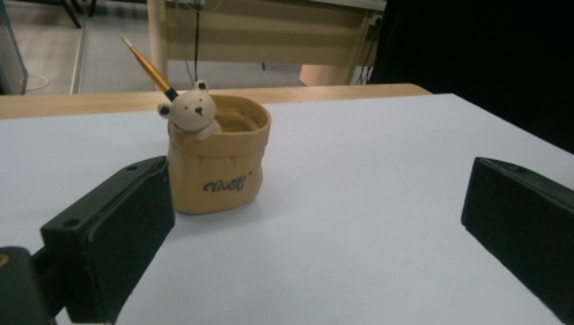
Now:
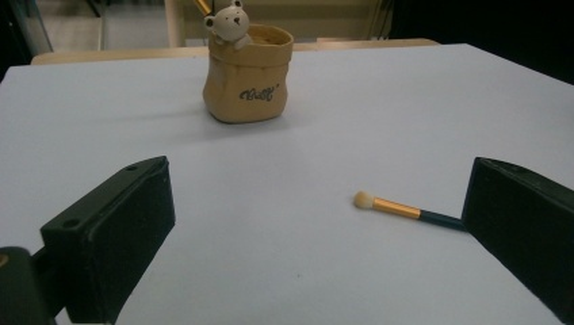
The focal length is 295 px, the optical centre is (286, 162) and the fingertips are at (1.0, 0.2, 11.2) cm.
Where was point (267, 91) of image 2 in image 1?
[237, 181]
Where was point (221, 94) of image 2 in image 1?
[182, 186]
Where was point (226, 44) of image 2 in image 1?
[186, 133]
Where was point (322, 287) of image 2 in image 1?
out of view
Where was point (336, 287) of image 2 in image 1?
out of view
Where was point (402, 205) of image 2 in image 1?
out of view
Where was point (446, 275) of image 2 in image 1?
out of view
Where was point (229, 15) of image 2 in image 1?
[189, 103]
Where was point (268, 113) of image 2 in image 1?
[239, 201]
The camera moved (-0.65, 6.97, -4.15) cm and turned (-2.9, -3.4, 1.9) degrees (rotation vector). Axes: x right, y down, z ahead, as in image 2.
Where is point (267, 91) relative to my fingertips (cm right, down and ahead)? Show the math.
Same point in image 1: (237, 181)
Lens distortion: small
Corrected for the turn = (237, 181) rotated by (2.9, 3.4, -1.9) degrees = (255, 167)
Shift in y = 167 - 91 = 76 px
Pixels from centre = 167 - 162 = 5 px
Depth = (focal length * move down - pixels from centre * move ahead) / shift = (295 * 6.97 - 5 * (-4.15)) / 76 = (2056.15 - (-20.75)) / 76 = 2076.9 / 76 = 27.3 cm
Right of the camera = (x - centre x) * depth / focal length = (267 - 286) * 27.3 / 295 = -1.8 cm
Down from the camera = (y - centre y) * depth / focal length = (91 - 162) * 27.3 / 295 = -6.6 cm
From the fingertips = (right, down, depth) - fingertips = (-1.8, -6.6, 27.3) - (1.0, 0.2, 11.2) = (-2.8, -6.8, 16.1) cm
Would the fingertips close on that exact spot? no
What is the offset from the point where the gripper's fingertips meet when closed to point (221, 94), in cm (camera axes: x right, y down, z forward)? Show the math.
Same point in image 1: (182, 186)
Lens distortion: small
Corrected for the turn = (182, 186) rotated by (2.9, 3.4, -1.9) degrees = (202, 174)
Shift in y = 174 - 94 = 80 px
Pixels from centre = 174 - 162 = 12 px
Depth = (focal length * move down - pixels from centre * move ahead) / shift = (295 * 6.97 - 12 * (-4.15)) / 80 = (2056.15 - (-49.8)) / 80 = 2105.95 / 80 = 26.3 cm
Right of the camera = (x - centre x) * depth / focal length = (221 - 286) * 26.3 / 295 = -5.8 cm
Down from the camera = (y - centre y) * depth / focal length = (94 - 162) * 26.3 / 295 = -6.1 cm
From the fingertips = (right, down, depth) - fingertips = (-5.8, -6.1, 26.3) - (1.0, 0.2, 11.2) = (-6.8, -6.3, 15.1) cm
Would the fingertips close on that exact spot? no
